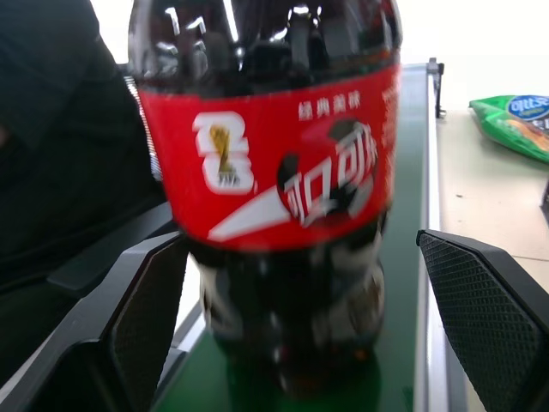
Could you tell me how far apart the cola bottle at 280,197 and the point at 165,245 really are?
3.2 cm
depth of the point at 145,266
7.2 cm
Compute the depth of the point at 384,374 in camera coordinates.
11.0 cm
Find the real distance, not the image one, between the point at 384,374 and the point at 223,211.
7.9 cm
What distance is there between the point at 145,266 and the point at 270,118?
4.0 cm
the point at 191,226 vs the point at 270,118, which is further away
the point at 191,226
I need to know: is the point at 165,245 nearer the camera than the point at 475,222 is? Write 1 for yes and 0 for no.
1
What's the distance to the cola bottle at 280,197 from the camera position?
7.3 cm
